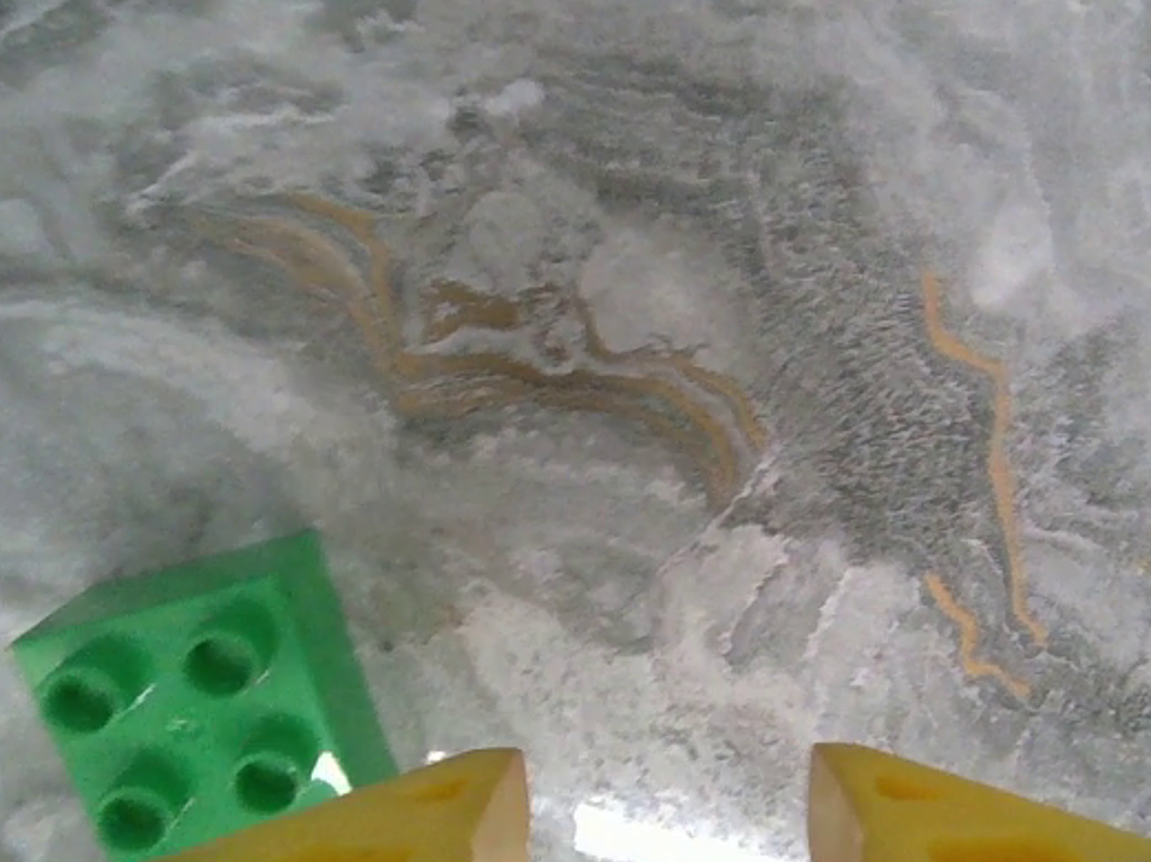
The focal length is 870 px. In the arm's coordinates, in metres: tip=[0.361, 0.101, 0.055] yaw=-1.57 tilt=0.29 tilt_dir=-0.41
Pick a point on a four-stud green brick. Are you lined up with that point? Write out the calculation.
Four-stud green brick: at (188, 699)
Where the gripper would land: (632, 654)
Offset right in the image: about -0.054 m
Offset up in the image: about 0.006 m, after correcting for the viewing angle (in raw pixels, the point is below the landing spot)
Image right, in the arm's axes = (cos(yaw), sin(yaw)) = (cos(-1.57), sin(-1.57)) = (0.001, -1.000)
Image up, in the arm's axes = (-sin(yaw), cos(yaw)) = (1.000, 0.001)
Move = offset right * image right + offset up * image up = -0.054 * (0.001, -1.000) + 0.006 * (1.000, 0.001) = (0.006, 0.054) m
Target = tip + move = (0.361, 0.101) + (0.006, 0.054) = (0.367, 0.155) m
Length of the move = sqrt(0.006^2 + 0.054^2) = 0.054 m
Lined up (within 0.02 m)? 0.054 >= 0.02, so no
